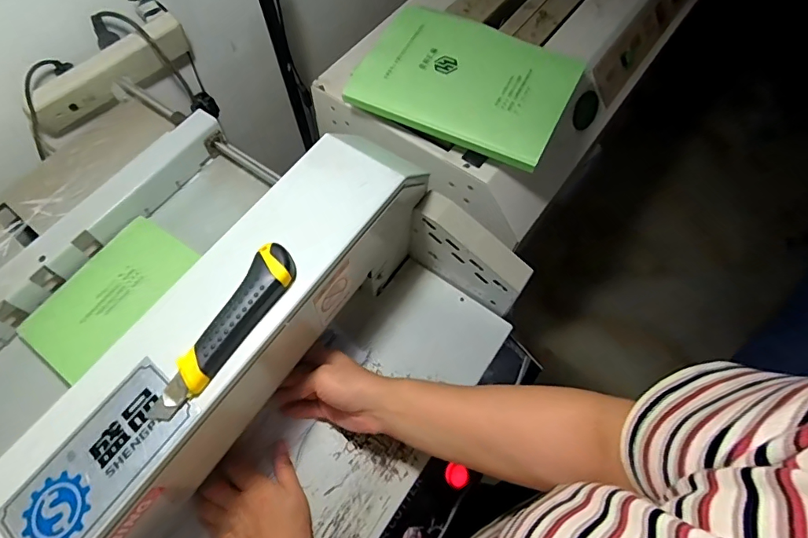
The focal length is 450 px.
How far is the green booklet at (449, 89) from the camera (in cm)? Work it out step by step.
Edge pixels: (370, 50), (559, 121)
Actual size parallel to the image plane ≈ 29.7 cm
Apparent size = √((559 - 370)² + (121 - 50)²) = 202 px
Depth = focal length × actual size / apparent size = 450 × 29.7 / 202 = 66.2 cm
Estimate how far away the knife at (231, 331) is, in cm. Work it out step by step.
Edge pixels: (287, 250), (160, 420)
Actual size parallel to the image plane ≈ 17.2 cm
Apparent size = √((287 - 160)² + (420 - 250)²) = 212 px
Depth = focal length × actual size / apparent size = 450 × 17.2 / 212 = 36.5 cm
